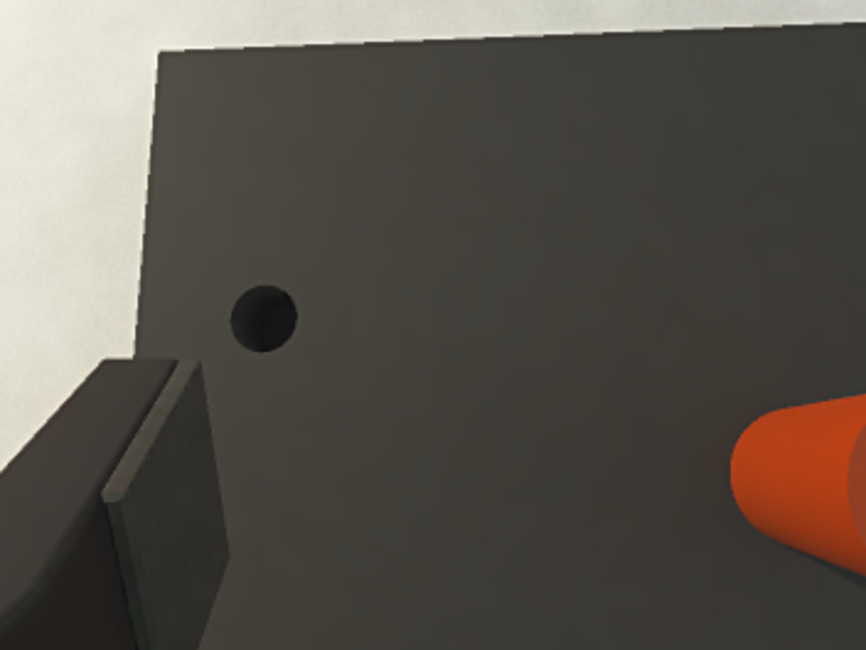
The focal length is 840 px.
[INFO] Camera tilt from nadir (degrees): 11°
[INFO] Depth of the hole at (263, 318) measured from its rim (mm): 22 mm
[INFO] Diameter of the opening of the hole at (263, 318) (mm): 15 mm
